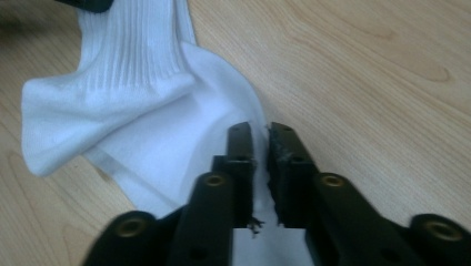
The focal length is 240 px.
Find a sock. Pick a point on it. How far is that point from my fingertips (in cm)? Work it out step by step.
Where the fingertips would meet: pixel (254, 146), depth ≈ 11.2 cm
Sock: pixel (131, 77), depth ≈ 11.8 cm
Ahead = object depth - fingertip depth = 11.8 - 11.2 = 0.6 cm
Right of the fingertips ≈ -5.9 cm
Down from the fingertips ≈ -3.4 cm
Distance = √(ahead² + right² + down²) = √(0.6² + (-5.9)² + (-3.4)²) = 6.8 cm
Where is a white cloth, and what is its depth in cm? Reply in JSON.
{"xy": [141, 112], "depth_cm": 11.6}
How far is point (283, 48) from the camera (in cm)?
15.9
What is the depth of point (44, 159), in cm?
9.7
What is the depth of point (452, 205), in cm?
13.1
